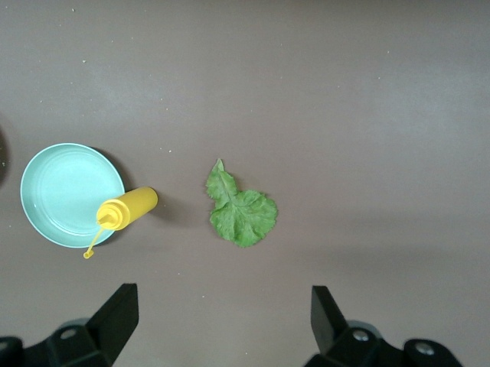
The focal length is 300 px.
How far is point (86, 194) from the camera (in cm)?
56.7
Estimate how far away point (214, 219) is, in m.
0.55
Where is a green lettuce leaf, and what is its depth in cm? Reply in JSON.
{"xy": [243, 215], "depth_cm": 55.5}
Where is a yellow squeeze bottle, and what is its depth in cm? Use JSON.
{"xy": [116, 213], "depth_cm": 41.7}
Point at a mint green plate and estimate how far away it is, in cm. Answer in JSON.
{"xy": [69, 179], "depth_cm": 56.3}
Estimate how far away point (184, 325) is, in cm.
60.3
